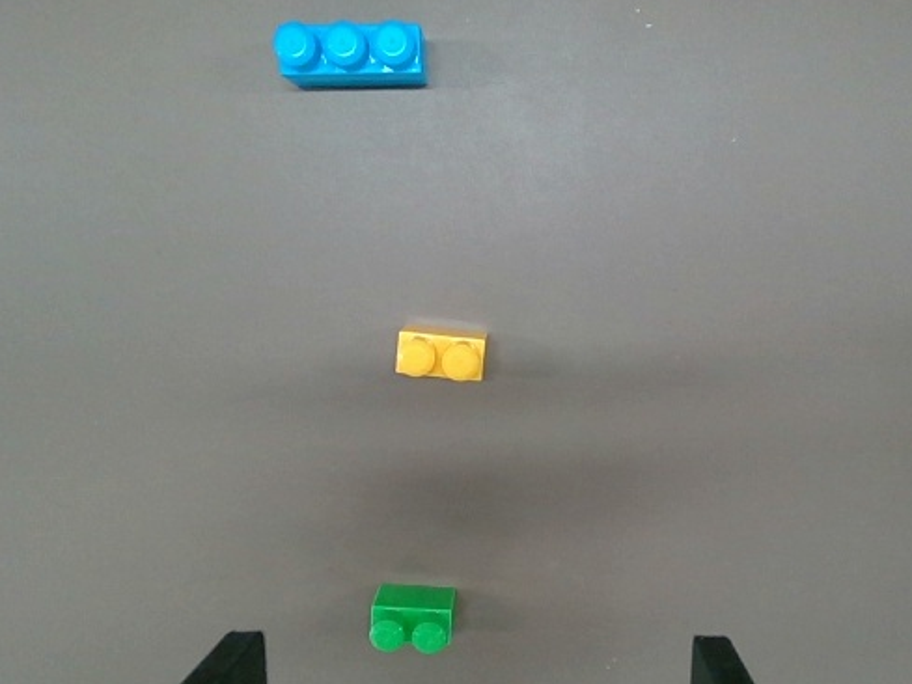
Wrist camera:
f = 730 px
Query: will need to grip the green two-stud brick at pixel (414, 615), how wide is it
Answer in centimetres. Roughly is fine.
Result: 7 centimetres
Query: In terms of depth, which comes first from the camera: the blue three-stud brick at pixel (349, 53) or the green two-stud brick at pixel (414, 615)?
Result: the blue three-stud brick
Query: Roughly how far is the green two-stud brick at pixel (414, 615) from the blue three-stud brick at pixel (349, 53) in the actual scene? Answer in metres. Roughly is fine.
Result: 0.41 metres
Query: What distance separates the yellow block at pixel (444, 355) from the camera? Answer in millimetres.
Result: 517 millimetres
